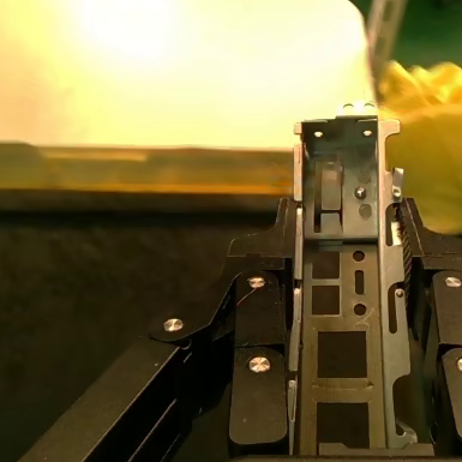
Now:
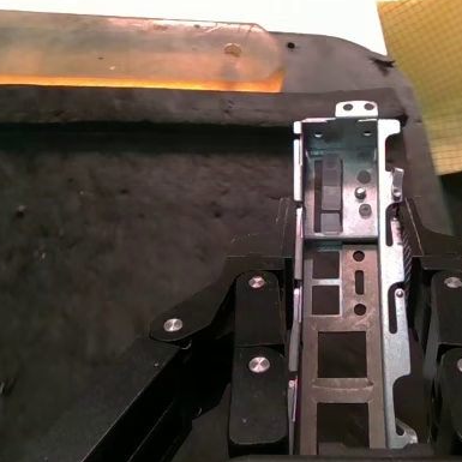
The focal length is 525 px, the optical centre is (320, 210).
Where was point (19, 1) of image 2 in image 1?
[161, 134]
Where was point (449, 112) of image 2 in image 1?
[428, 194]
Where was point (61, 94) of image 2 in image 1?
[190, 194]
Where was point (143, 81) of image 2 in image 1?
[233, 185]
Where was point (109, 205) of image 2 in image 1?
[215, 256]
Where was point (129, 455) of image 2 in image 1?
on the gripper
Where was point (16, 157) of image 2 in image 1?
[167, 229]
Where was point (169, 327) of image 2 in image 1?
on the gripper
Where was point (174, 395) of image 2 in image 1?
on the gripper
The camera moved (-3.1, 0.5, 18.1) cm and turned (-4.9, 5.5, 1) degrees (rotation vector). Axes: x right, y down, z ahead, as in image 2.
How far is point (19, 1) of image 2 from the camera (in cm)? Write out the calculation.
In image 1: (161, 134)
Lens distortion: small
Without the rotation = (161, 134) rotated by (4.9, -5.5, -1) degrees = (99, 87)
Parallax in y = 87 - 1 = 86 px
Pixels from centre = 87 - 210 = -123 px
Depth = (focal length × move down - pixels from centre × move ahead) / parallax = (525 × 0.5 - (-123) × 18.1) / 86 = (262.5 - (-2226.3)) / 86 = 2488.8 / 86 = 28.9 cm
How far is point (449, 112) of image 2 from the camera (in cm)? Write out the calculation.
In image 1: (428, 194)
Lens distortion: small
Without the rotation = (428, 194) rotated by (4.9, -5.5, -1) degrees = (376, 148)
Parallax in x = 376 - 449 = -73 px
Pixels from centre = 376 - 320 = 56 px
Depth = (focal length × move right - pixels from centre × move ahead) / parallax = (525 × (-3.1) - 56 × 18.1) / (-73) = (-1627.5 - 1013.6) / (-73) = -2641.1 / (-73) = 36.2 cm
